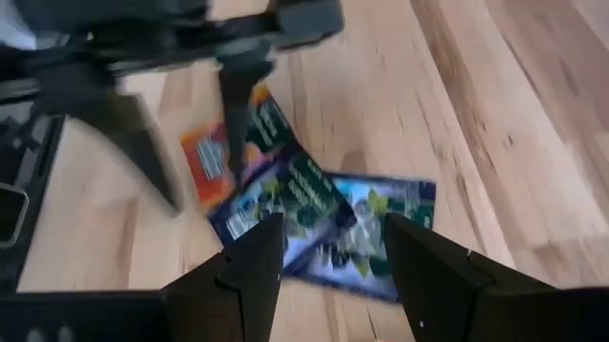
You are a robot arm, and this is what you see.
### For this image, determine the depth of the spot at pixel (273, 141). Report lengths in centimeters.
20.3 cm.

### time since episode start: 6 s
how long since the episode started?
It's been 6 s since the episode started.

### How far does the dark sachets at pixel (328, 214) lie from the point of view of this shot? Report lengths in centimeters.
17.0 cm.

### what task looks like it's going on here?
It looks like grippers are handling or picking up small packets from a wooden surface.

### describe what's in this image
A wrist-camera view of a few small printed packets, dark blue-green and one with orange, lying overlapped on a light wood surface, with black gripper fingers at the bottom and another blurry dark gripper at the upper left.

